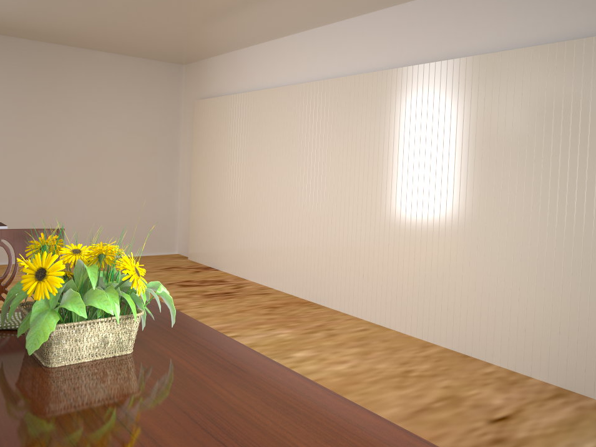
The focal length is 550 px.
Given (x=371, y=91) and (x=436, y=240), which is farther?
(x=371, y=91)

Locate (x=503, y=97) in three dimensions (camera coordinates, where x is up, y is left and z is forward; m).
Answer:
(0.78, -1.27, 3.37)

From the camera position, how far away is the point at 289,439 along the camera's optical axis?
82 centimetres

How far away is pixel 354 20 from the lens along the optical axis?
14.8 ft

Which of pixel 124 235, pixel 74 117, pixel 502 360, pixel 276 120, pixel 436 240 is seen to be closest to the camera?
pixel 502 360

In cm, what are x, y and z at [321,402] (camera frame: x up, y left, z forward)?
(-30, -4, 95)

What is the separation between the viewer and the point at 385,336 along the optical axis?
13.1 feet

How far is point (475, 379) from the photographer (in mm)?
3243

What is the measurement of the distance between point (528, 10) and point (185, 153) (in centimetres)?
471

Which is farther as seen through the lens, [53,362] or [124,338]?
[124,338]

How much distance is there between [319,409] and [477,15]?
3.35 m

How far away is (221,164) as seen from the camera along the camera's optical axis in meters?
6.14

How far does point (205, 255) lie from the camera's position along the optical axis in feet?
21.3

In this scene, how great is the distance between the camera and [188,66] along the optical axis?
6.93 metres

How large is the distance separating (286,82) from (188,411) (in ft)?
15.4

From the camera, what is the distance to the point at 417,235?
13.0ft

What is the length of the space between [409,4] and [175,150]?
3.96 m

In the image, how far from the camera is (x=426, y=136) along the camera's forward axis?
3859 millimetres

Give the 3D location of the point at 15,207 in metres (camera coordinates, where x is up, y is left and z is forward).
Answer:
(0.18, 3.08, 6.03)

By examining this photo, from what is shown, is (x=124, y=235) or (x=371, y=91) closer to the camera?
(x=371, y=91)

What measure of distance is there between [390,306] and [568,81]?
1.99m

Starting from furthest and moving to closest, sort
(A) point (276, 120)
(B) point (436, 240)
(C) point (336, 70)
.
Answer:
(A) point (276, 120) → (C) point (336, 70) → (B) point (436, 240)

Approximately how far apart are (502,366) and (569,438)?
2.96 ft
